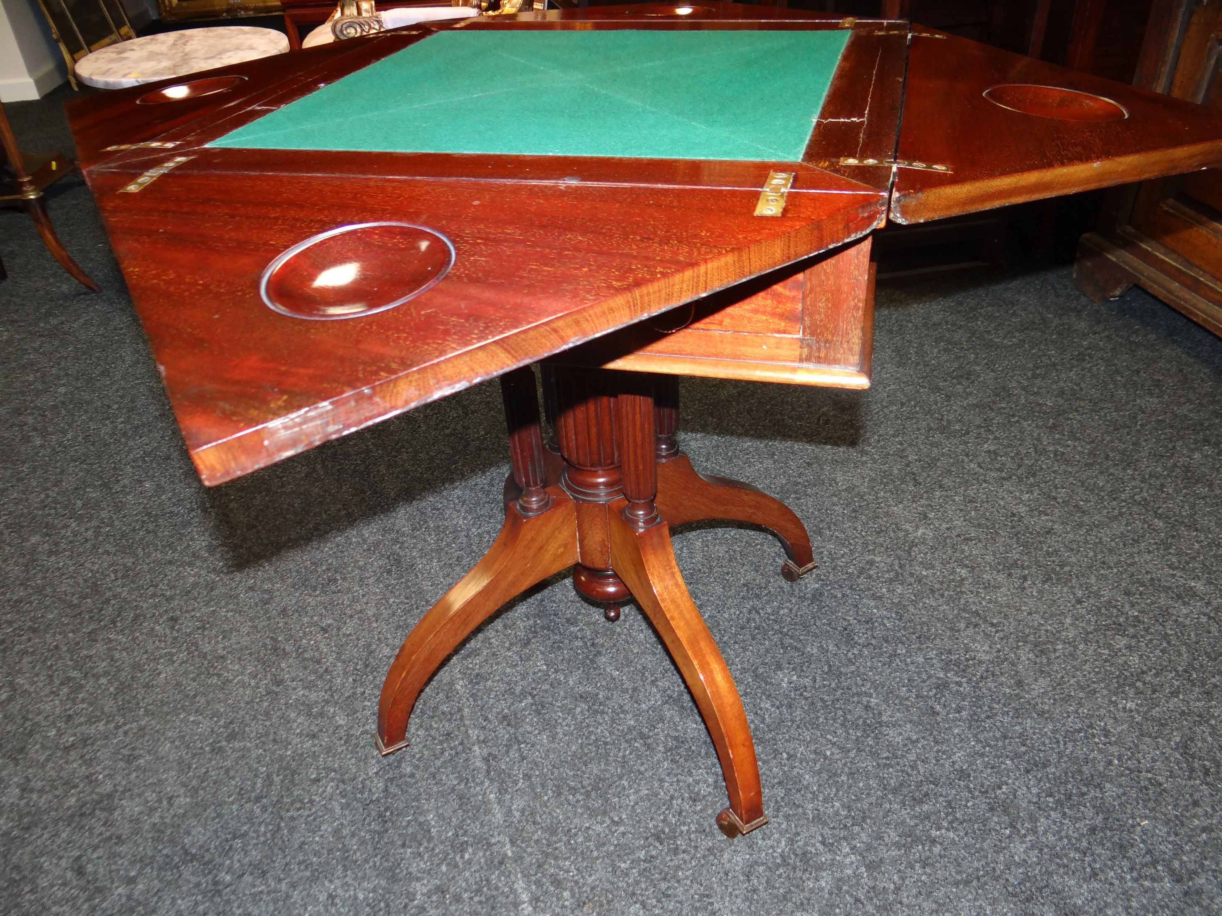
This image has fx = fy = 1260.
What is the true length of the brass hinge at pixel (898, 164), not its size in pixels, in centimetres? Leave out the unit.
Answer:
7.6
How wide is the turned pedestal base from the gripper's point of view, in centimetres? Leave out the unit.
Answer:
44.6
